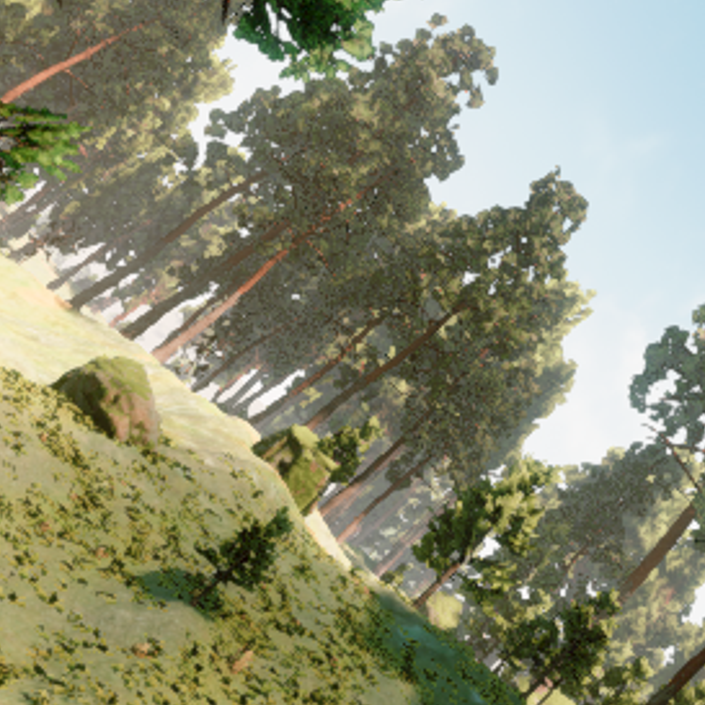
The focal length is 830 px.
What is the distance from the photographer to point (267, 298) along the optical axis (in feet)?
261

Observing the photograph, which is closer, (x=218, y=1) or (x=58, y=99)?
(x=218, y=1)

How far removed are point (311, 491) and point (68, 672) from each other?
24990 mm

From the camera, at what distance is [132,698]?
21497 mm

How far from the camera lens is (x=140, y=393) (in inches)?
1425

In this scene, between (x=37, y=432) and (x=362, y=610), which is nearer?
(x=37, y=432)

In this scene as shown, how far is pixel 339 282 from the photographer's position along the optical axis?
6859cm

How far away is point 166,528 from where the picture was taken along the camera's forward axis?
105 feet

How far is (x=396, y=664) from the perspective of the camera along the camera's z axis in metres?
32.1

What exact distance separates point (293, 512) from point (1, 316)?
1099 inches

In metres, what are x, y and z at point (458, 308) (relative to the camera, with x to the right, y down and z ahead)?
(8.43, -3.44, 62.58)

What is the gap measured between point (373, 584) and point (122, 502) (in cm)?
1236

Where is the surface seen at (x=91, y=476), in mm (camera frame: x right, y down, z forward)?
(-8663, 4203, 31716)

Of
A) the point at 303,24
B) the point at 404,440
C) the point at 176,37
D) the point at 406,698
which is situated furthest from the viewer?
the point at 176,37

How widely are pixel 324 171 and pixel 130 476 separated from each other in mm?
37959

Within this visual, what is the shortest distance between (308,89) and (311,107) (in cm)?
1033

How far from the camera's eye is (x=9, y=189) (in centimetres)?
691

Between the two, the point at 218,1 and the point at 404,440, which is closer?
the point at 404,440

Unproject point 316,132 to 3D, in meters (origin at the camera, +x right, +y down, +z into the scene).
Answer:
(-2.43, -18.11, 68.60)

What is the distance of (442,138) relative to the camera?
68.3 meters

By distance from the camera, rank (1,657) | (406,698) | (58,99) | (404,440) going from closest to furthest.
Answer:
(1,657)
(406,698)
(404,440)
(58,99)

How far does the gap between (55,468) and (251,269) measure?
49941 mm

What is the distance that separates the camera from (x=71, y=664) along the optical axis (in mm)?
21922
